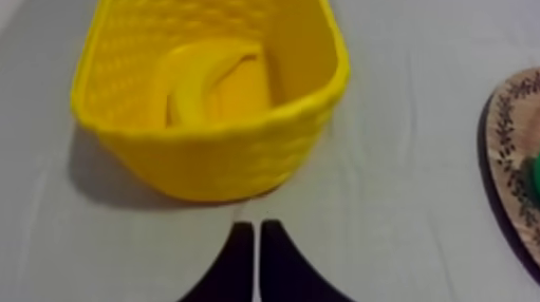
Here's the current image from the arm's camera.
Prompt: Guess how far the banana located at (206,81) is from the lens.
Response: 405 millimeters

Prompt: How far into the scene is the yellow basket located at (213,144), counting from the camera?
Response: 245 millimeters

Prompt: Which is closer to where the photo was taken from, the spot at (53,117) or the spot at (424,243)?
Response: the spot at (424,243)

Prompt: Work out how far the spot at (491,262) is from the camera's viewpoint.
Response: 296 millimeters

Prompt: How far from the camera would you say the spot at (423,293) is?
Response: 285 millimeters

